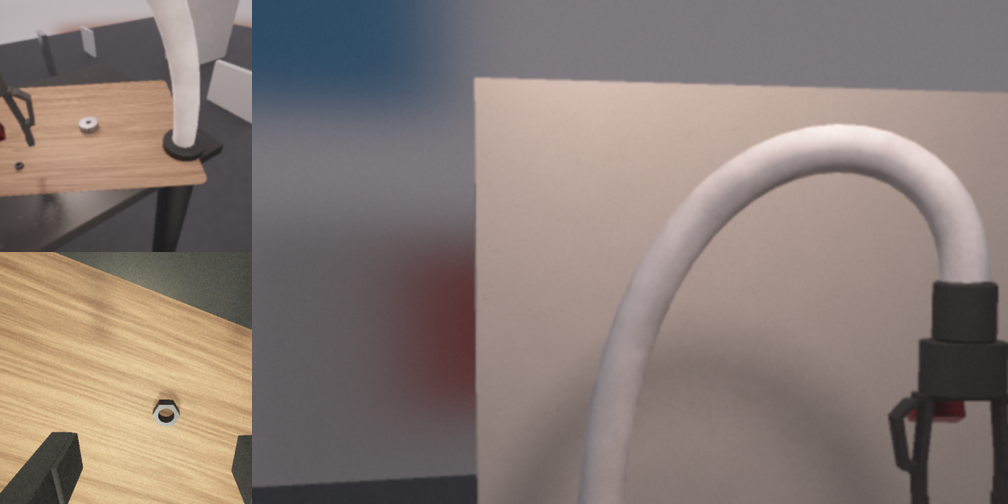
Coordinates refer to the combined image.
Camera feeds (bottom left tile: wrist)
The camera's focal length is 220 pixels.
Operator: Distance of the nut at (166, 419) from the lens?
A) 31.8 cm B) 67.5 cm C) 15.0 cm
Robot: C
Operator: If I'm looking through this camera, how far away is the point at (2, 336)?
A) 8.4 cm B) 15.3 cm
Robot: B
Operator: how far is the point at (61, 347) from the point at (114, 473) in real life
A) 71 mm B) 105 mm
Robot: B
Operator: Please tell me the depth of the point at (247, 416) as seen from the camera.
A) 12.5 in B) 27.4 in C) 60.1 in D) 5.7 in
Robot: D
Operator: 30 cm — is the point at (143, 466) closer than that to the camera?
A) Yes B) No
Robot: A
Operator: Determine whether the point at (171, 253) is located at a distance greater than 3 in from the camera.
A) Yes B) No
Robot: A
